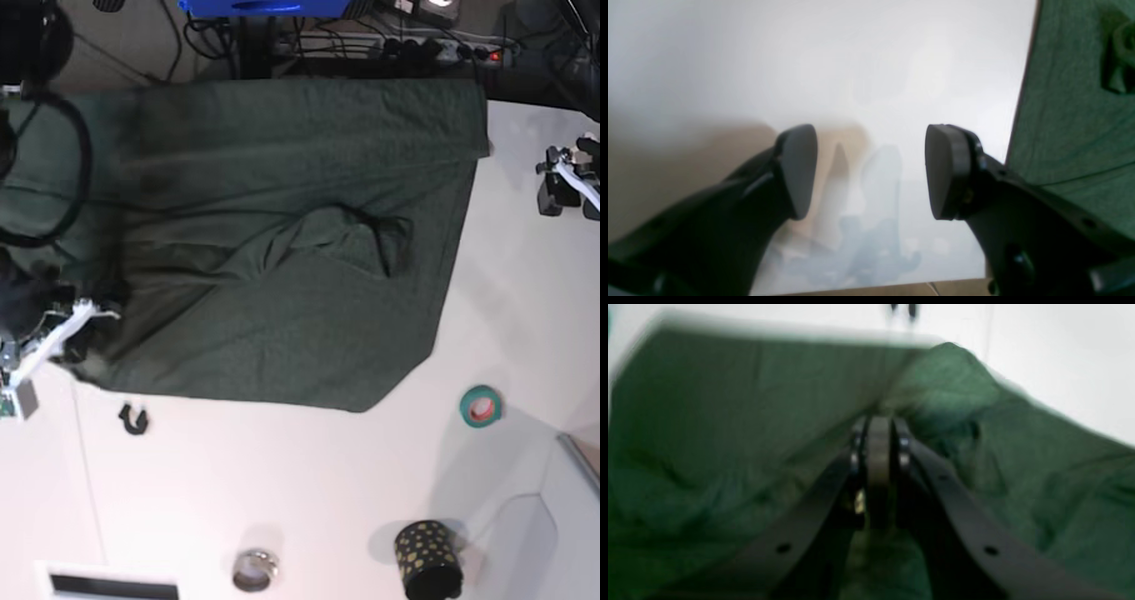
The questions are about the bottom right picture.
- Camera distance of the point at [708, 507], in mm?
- 268 millimetres
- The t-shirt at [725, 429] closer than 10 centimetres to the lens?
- no
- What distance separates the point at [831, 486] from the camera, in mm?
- 80 millimetres
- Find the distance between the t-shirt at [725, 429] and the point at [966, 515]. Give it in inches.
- 11 inches
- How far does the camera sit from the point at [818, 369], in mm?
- 263 millimetres
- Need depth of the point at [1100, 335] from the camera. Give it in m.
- 0.20 metres
